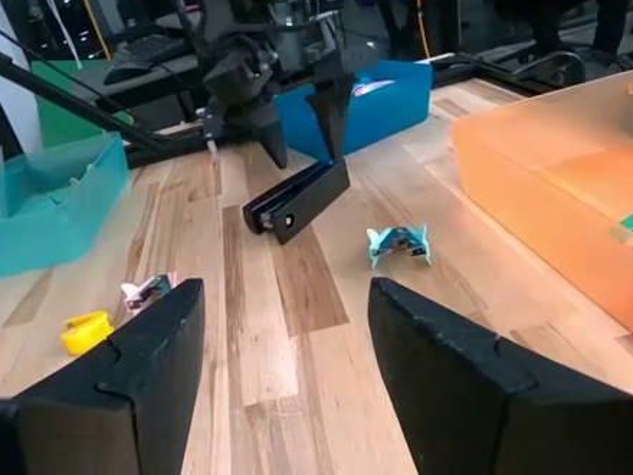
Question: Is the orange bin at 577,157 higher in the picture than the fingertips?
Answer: yes

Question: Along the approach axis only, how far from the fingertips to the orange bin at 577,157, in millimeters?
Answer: 333 millimeters

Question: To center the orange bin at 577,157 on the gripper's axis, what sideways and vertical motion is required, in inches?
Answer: 11.8 inches right; 1.7 inches down

